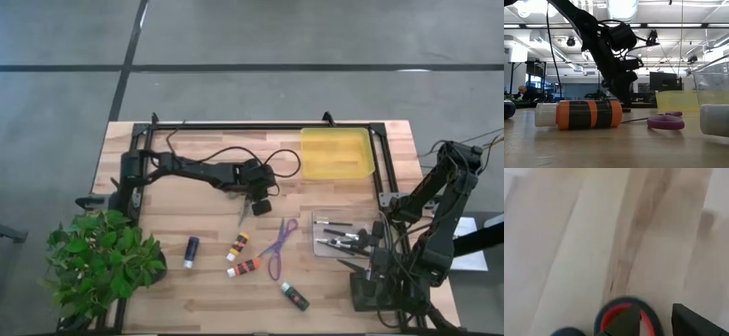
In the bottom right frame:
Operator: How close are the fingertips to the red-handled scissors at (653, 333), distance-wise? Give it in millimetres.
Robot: 20
